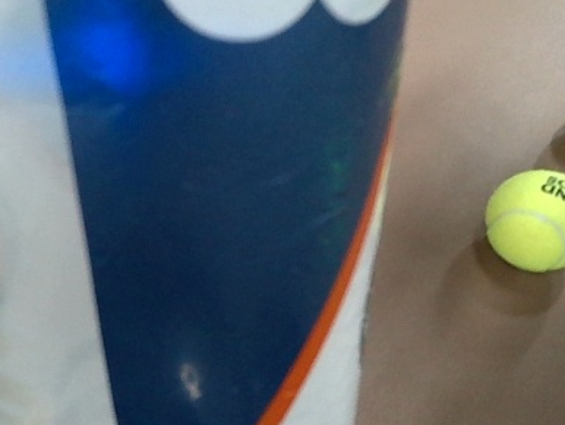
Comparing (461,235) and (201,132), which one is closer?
(201,132)

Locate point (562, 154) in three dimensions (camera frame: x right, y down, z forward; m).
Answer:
(0.230, -0.047, 0.491)

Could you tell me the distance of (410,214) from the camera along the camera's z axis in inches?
17.29

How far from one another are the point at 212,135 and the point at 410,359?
1.126ft

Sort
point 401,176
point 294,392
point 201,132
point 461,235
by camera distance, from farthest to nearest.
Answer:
point 401,176 → point 461,235 → point 294,392 → point 201,132

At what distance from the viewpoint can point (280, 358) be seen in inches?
2.74

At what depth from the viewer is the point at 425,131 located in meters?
0.492

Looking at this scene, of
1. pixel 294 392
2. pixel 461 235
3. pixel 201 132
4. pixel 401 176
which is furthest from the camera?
pixel 401 176

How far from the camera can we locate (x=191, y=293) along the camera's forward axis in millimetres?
60

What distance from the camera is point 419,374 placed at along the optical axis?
36.4 centimetres

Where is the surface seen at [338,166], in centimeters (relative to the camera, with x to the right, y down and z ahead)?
(0.6, -0.5, 6.4)

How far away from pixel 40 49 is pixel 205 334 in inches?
1.34

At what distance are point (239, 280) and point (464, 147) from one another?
45.4 centimetres

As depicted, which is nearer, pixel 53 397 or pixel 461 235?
pixel 53 397

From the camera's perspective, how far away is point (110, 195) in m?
0.053

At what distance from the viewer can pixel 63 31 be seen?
0.150 ft

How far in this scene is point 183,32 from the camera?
48 mm

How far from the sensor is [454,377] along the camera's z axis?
1.200ft

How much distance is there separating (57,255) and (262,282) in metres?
0.022

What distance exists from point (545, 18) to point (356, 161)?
62.3 cm

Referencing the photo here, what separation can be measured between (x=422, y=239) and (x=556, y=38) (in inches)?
11.65

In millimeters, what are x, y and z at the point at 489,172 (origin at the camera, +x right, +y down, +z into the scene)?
(164, -32, 472)

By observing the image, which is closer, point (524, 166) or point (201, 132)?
point (201, 132)
